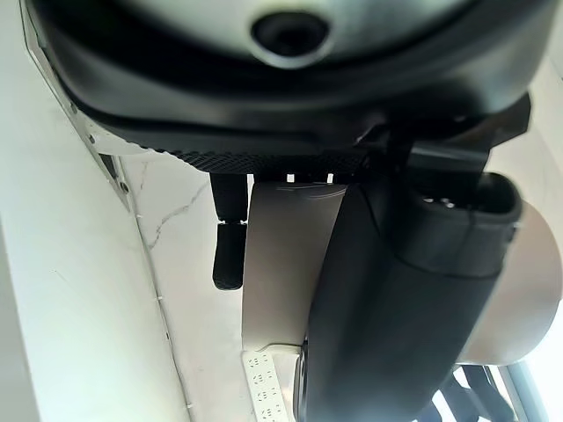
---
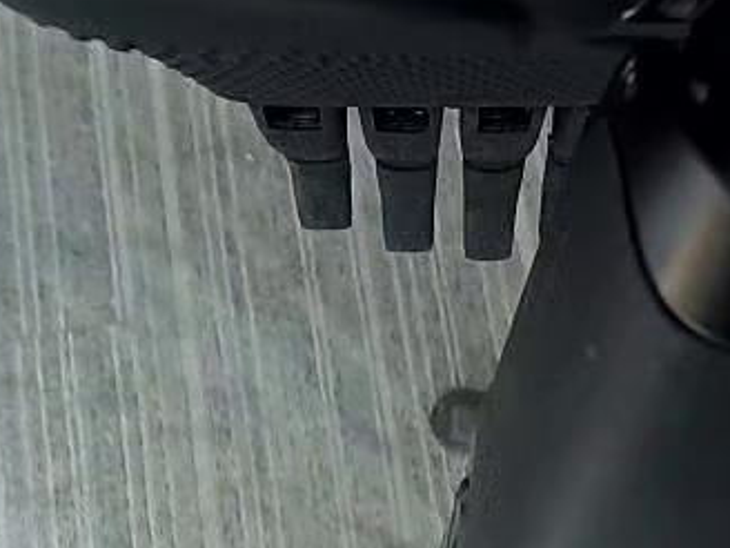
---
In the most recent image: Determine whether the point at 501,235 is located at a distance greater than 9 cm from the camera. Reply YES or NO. YES
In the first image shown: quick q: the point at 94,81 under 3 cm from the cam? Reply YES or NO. NO
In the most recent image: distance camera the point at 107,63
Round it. ~63 cm
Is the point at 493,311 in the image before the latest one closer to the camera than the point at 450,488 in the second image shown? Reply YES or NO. YES
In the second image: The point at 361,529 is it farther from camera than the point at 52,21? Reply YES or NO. YES
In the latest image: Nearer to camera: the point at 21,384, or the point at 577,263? The point at 577,263
